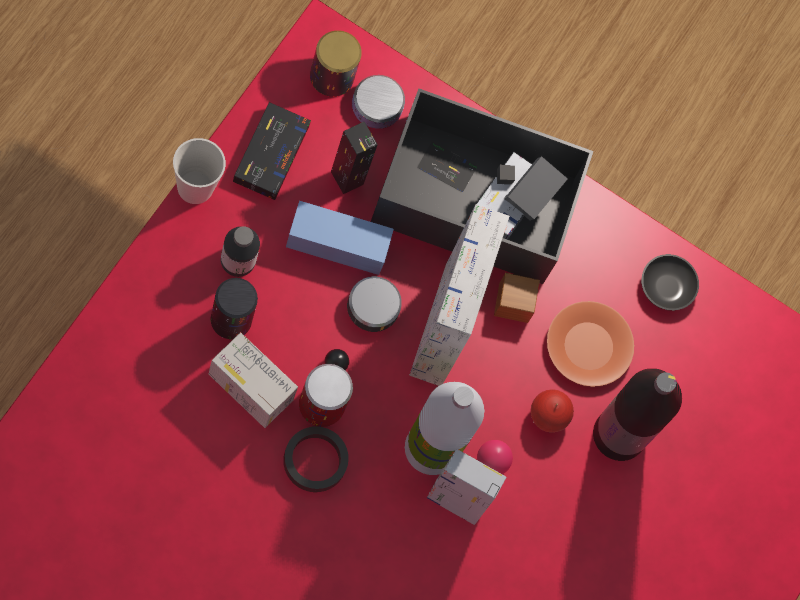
The camera is separated from the can at pixel (325, 395) by twelve feet.
From the viewpoint of this photo, pixel (544, 208) is thirteen feet away.
The bottle at pixel (240, 251) sits twelve feet from the camera.
The distance separating the box at pixel (459, 295) and the can at pixel (325, 395) is roughly one foot.
Looking through the camera, the box at pixel (459, 295) is about twelve feet away.
The estimated distance from pixel (544, 208) to pixel (267, 447) is two feet.
The distance from the bottle at pixel (240, 251) to pixel (605, 331) is two feet.
